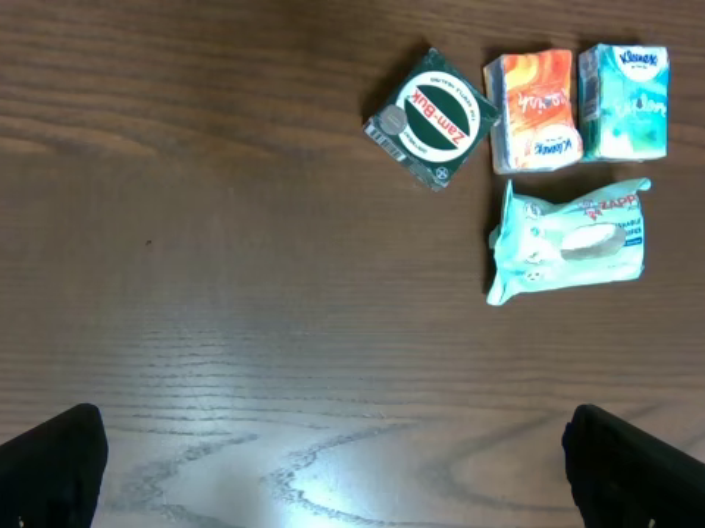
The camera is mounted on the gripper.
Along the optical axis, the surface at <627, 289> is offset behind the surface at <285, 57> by 59 mm.
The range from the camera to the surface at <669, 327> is 371 mm.
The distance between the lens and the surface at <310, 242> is 313 mm.
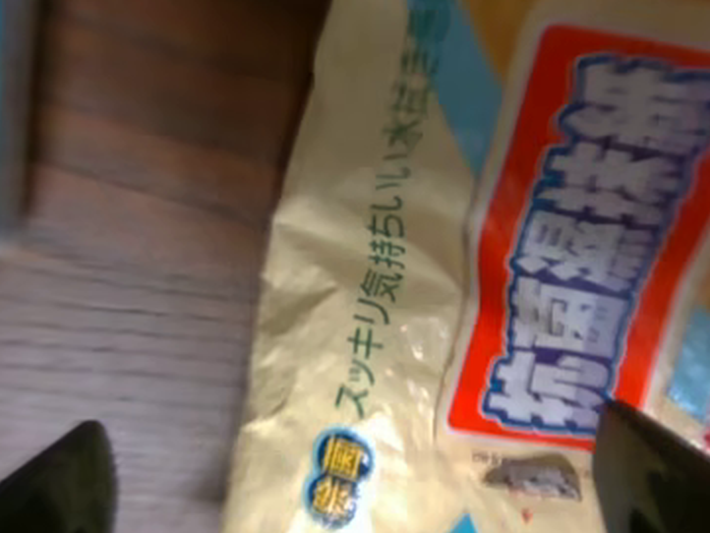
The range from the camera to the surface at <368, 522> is 134 mm.
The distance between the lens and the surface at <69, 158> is 144 mm.
